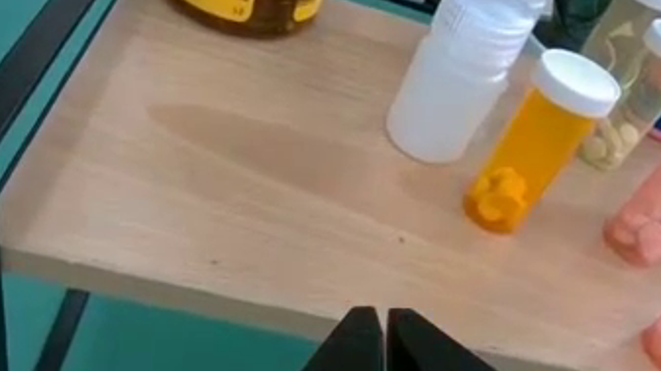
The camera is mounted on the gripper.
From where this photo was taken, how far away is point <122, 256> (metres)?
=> 0.168 metres.
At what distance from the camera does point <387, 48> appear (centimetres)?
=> 29.8 centimetres.
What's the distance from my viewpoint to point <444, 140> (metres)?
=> 0.235 metres.
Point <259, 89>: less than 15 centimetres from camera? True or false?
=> False.
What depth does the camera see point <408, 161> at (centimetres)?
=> 23.8 centimetres.
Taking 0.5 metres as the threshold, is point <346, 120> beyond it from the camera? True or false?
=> False.
